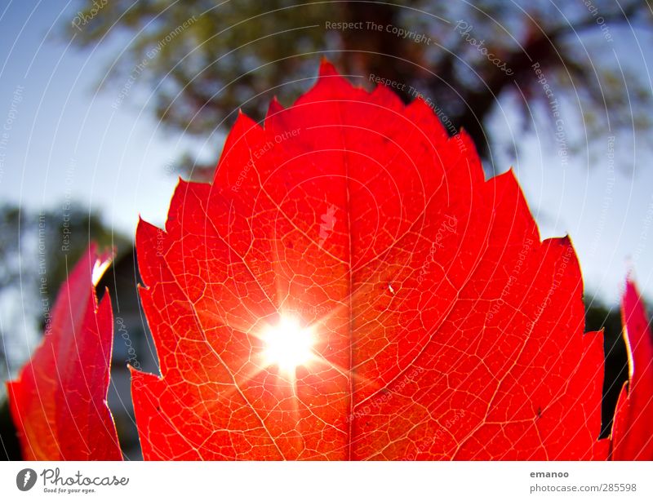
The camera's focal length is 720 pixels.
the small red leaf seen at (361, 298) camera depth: 4in
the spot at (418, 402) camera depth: 4in
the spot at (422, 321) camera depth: 4in
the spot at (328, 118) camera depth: 4in
